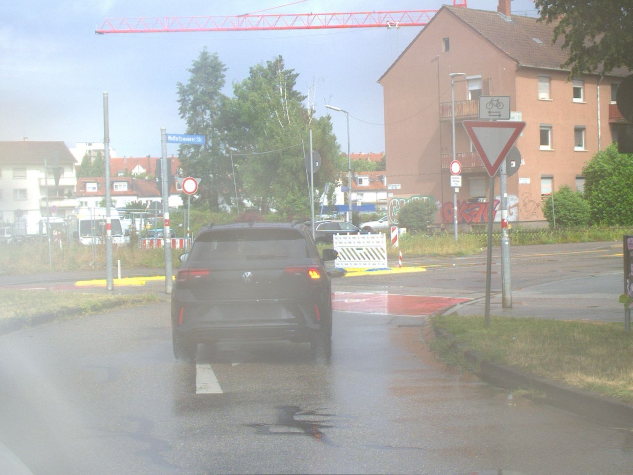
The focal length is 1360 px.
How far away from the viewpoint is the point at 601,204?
230ft

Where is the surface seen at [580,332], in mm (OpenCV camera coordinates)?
(3326, 1190, 17144)

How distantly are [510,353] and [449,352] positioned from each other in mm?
2160

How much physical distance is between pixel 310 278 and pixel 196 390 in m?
1.66

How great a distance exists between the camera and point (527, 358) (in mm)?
13976

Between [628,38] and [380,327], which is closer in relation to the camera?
[380,327]

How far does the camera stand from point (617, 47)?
50.4 ft

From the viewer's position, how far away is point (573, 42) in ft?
57.3

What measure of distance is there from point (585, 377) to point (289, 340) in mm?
3450

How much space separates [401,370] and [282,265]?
167 centimetres

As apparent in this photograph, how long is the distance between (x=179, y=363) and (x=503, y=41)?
6219 cm

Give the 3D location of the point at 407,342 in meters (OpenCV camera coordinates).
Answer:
(0.96, 1.09, 14.25)

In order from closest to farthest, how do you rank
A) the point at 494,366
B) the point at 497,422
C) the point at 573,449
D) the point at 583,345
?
the point at 573,449 < the point at 497,422 < the point at 494,366 < the point at 583,345

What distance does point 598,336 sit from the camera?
648 inches

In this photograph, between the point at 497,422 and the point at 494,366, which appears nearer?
the point at 497,422

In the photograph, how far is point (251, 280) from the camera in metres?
14.2

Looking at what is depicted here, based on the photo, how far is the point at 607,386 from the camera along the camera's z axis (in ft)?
37.0

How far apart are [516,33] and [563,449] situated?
69.2 metres

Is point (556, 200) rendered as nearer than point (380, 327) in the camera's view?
No

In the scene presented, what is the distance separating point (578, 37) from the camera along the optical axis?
1690cm

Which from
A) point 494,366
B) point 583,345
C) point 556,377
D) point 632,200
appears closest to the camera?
point 556,377

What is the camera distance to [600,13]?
54.5 ft

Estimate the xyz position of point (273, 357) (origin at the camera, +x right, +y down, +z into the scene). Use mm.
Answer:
(-446, 1246, 14227)
